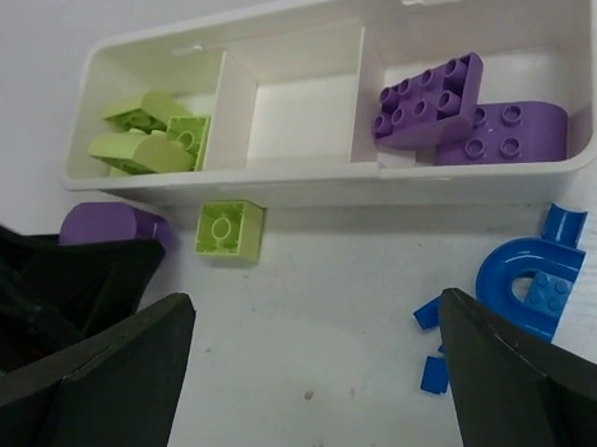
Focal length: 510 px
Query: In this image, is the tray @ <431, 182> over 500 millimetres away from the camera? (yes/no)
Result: no
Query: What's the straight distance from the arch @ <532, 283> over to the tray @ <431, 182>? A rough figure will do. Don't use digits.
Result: sixty-two millimetres
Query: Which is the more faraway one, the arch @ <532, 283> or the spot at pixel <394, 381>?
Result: the spot at pixel <394, 381>
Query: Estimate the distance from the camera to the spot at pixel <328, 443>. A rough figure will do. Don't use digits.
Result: two hundred fifty-two millimetres
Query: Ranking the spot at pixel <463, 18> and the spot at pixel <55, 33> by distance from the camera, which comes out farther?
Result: the spot at pixel <55, 33>
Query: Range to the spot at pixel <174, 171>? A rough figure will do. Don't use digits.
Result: two hundred ninety-four millimetres
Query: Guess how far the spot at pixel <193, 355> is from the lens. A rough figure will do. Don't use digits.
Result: three hundred three millimetres
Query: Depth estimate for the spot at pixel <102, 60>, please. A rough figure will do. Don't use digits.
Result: three hundred twenty-three millimetres
